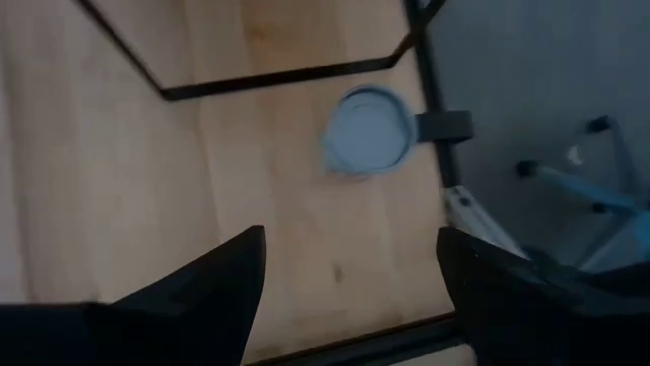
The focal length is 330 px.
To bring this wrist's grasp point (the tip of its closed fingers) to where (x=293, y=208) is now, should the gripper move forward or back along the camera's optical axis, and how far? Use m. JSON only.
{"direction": "forward", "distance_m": 0.177}

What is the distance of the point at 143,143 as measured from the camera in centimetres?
26.8

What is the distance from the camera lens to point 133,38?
274 mm

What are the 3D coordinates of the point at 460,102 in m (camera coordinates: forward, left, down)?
(0.332, -0.135, -0.085)

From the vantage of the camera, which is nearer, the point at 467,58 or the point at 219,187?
the point at 219,187

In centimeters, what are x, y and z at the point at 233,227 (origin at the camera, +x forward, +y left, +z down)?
(27.5, 7.9, 3.4)

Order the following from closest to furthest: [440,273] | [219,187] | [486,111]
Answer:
[219,187] → [440,273] → [486,111]

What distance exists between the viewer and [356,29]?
1.024 feet

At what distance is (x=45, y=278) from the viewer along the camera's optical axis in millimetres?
245

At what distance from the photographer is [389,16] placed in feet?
1.05

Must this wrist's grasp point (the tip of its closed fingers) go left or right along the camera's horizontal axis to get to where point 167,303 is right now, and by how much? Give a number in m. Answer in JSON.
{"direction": "left", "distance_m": 0.038}

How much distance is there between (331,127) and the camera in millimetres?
245

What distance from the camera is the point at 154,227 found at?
0.26m

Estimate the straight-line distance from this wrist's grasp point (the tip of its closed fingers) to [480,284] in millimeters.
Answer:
40

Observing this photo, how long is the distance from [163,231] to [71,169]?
85mm

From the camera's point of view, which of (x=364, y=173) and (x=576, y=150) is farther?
(x=576, y=150)

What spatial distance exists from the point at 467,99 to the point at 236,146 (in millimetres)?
234

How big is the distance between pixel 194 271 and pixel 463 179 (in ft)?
0.97

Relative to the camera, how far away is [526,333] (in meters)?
0.07

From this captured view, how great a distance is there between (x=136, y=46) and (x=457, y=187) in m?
0.31

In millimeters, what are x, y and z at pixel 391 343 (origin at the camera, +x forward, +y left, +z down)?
(281, -55, 134)

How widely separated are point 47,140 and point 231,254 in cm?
26.7

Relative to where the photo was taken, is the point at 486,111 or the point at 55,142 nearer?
the point at 55,142

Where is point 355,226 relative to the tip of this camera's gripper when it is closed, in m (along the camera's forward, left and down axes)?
(0.185, -0.015, 0.016)

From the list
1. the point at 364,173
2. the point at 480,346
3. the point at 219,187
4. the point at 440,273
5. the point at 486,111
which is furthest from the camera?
the point at 486,111

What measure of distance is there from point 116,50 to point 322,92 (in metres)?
0.18

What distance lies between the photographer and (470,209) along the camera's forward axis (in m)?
0.29
